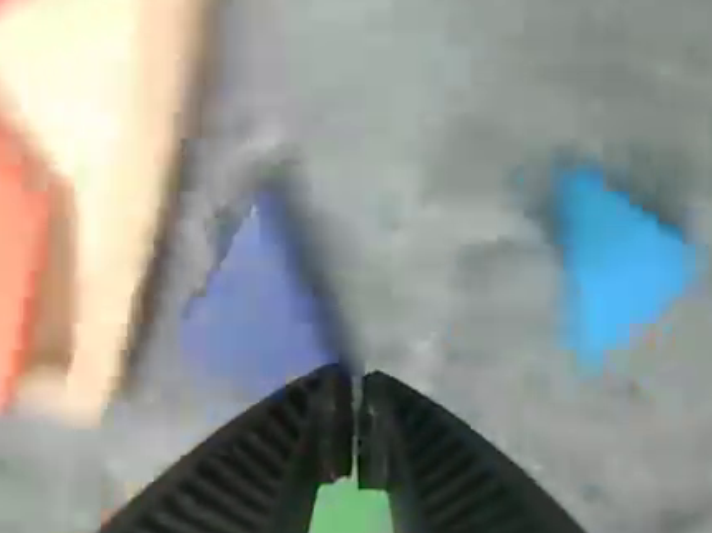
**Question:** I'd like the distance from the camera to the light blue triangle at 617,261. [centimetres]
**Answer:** 14.4 centimetres.

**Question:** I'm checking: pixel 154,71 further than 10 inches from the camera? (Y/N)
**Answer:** N.

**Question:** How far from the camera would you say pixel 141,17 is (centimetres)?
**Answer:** 13.7 centimetres.

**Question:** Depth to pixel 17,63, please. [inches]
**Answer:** 5.6 inches.

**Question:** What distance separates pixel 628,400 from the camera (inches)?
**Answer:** 6.7 inches.

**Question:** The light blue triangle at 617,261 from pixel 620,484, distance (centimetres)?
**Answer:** 6.8 centimetres.

